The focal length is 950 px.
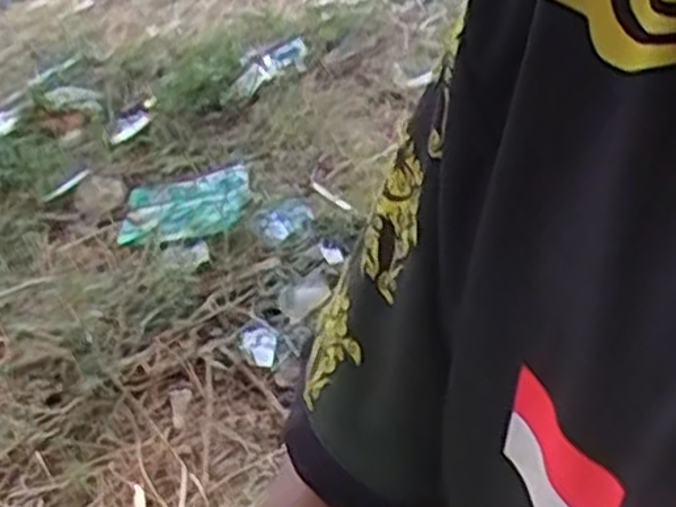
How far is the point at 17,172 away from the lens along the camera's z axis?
4.290 ft

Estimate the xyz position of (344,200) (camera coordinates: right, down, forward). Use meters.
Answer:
(0.008, -0.067, 1.192)

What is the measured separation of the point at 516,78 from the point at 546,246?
0.142 ft

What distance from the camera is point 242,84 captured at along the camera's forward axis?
1.432m

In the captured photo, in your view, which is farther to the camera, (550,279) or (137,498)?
(137,498)

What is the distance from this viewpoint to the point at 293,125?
134.8cm

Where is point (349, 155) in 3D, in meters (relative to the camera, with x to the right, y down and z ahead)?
(0.016, -0.133, 1.291)

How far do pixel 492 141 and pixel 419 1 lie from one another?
1359 mm

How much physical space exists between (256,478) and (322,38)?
2.651 ft

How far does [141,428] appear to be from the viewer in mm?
980

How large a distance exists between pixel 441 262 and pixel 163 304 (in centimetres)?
81.8

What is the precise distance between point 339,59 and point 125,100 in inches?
13.13

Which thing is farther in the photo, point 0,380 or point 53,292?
point 53,292

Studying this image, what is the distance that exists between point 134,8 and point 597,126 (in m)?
1.633

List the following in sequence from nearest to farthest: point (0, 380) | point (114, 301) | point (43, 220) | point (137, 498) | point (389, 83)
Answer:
point (137, 498) → point (0, 380) → point (114, 301) → point (43, 220) → point (389, 83)

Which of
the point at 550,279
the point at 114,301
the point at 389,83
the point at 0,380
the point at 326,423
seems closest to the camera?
the point at 550,279

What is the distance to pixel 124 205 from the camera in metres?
1.245

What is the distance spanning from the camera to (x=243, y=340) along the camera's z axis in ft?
3.353

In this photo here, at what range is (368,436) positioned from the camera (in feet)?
1.072

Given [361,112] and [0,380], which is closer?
[0,380]

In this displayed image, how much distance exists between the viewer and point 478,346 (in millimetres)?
273

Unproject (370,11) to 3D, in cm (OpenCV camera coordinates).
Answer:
(5.3, -39.4, 154.9)

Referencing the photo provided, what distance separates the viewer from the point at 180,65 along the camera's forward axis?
1481 millimetres
